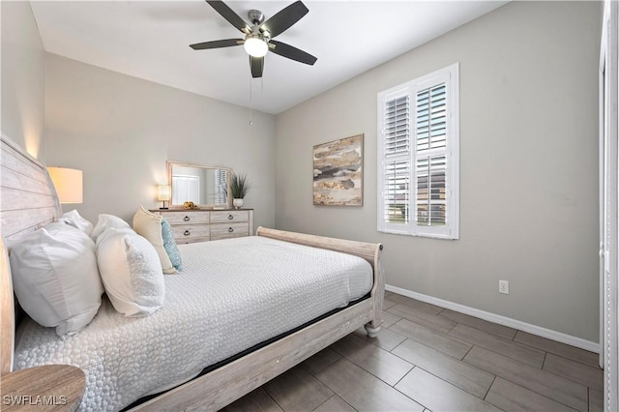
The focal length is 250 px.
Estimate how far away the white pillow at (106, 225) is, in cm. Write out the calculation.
Edges: (90, 235), (127, 222)
Real size ~ 24.9 cm
Size in pixels = sqrt((127 - 90)**2 + (235 - 222)**2) = 39 px
Distance from the camera = focal length * real size / size in pixels = 250 * 24.9 / 39 = 159.6 cm
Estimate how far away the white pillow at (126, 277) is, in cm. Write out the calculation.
Edges: (119, 228), (143, 316)
Real size ~ 38.5 cm
Size in pixels = sqrt((143 - 119)**2 + (316 - 228)**2) = 91 px
Distance from the camera = focal length * real size / size in pixels = 250 * 38.5 / 91 = 105.8 cm
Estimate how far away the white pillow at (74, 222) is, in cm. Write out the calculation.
Edges: (62, 214), (93, 228)
Real size ~ 24.0 cm
Size in pixels = sqrt((93 - 62)**2 + (228 - 214)**2) = 34 px
Distance from the camera = focal length * real size / size in pixels = 250 * 24.0 / 34 = 176.5 cm
